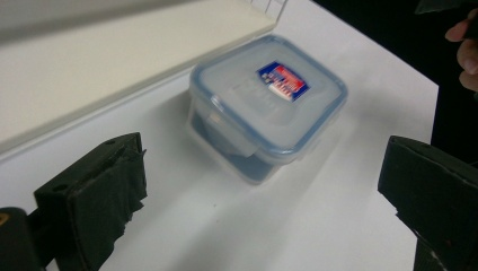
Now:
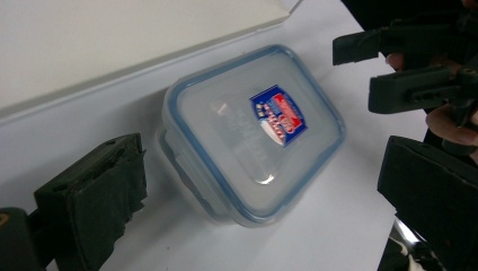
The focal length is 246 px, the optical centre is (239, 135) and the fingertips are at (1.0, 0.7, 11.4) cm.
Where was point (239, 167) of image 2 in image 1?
[259, 117]
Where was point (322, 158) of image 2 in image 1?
[330, 108]
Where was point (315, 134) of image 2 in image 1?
[318, 92]
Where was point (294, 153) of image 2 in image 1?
[303, 105]
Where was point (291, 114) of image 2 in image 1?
[293, 79]
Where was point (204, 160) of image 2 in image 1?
[229, 113]
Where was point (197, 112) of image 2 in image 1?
[217, 83]
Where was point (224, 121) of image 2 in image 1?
[239, 87]
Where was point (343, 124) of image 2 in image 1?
[342, 83]
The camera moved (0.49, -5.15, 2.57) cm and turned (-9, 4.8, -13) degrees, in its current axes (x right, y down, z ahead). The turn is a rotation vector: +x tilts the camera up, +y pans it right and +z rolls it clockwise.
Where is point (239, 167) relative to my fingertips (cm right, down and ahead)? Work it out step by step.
In image 1: (259, 117)
Lens distortion: small
Corrected for the turn = (259, 117) rotated by (9, -4.8, 13) degrees = (247, 81)
Shift in y = 81 - 167 = -86 px
Pixels from centre = 81 - 135 = -54 px
Depth = (focal length · move down - pixels from centre · move ahead) / shift = (246 · (-5.15) - (-54) · 2.57) / (-86) = (-1266.9 - (-138.78)) / (-86) = -1128.12 / (-86) = 13.1 cm
Right of the camera = (x - centre x) · depth / focal length = (239 - 239) · 13.1 / 246 = 0.0 cm
Down from the camera = (y - centre y) · depth / focal length = (167 - 135) · 13.1 / 246 = 1.7 cm
Offset = (right, down, depth) - fingertips = (0.0, 1.7, 13.1) - (1.0, 0.7, 11.4) = (-1.0, 1.0, 1.7) cm
Would closing now pinch that exact spot? maybe
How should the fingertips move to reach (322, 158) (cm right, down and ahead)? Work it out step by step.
In image 1: (330, 108)
Lens distortion: small
Corrected for the turn = (330, 108) rotated by (9, -4.8, 13) degrees = (317, 89)
Shift in y = 89 - 158 = -69 px
Pixels from centre = 89 - 135 = -46 px
Depth = (focal length · move down - pixels from centre · move ahead) / shift = (246 · (-5.15) - (-46) · 2.57) / (-69) = (-1266.9 - (-118.22)) / (-69) = -1148.68 / (-69) = 16.6 cm
Right of the camera = (x - centre x) · depth / focal length = (322 - 239) · 16.6 / 246 = 5.6 cm
Down from the camera = (y - centre y) · depth / focal length = (158 - 135) · 16.6 / 246 = 1.6 cm
Offset = (right, down, depth) - fingertips = (5.6, 1.6, 16.6) - (1.0, 0.7, 11.4) = (4.6, 0.9, 5.2) cm
Would closing now pinch that exact spot? no
